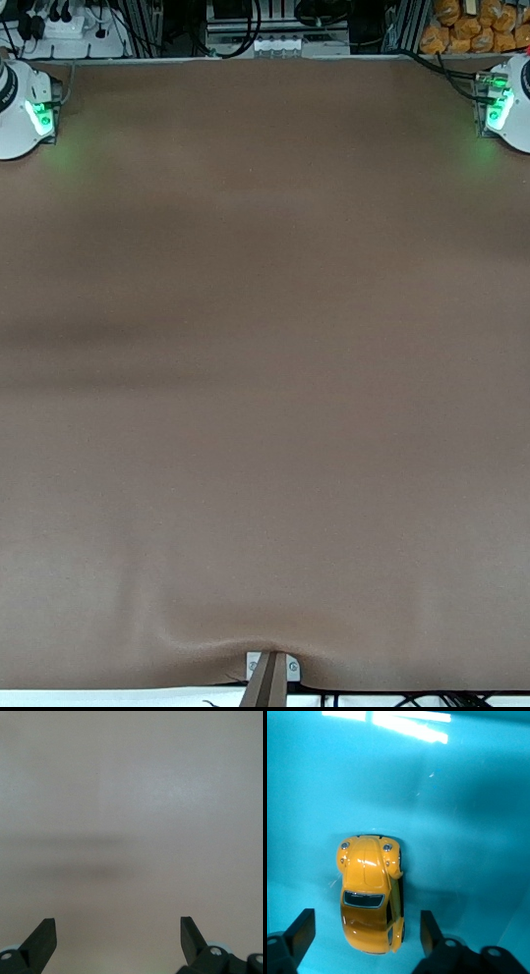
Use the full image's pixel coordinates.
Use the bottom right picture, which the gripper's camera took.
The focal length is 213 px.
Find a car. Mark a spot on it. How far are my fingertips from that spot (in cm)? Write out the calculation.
Where the fingertips would meet: at (367, 925), depth ≈ 16.4 cm
Car: at (368, 891), depth ≈ 14.4 cm
Ahead = object depth − fingertip depth = 14.4 − 16.4 = -2.0 cm
Right of the fingertips ≈ 0.2 cm
Down from the fingertips ≈ -3.1 cm
Straight-line distance = √(ahead² + right² + down²) = √((-2.0)² + 0.2² + (-3.1)²) = 3.7 cm
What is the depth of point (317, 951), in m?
0.228
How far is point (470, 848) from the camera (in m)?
0.147
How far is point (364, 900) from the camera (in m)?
0.143
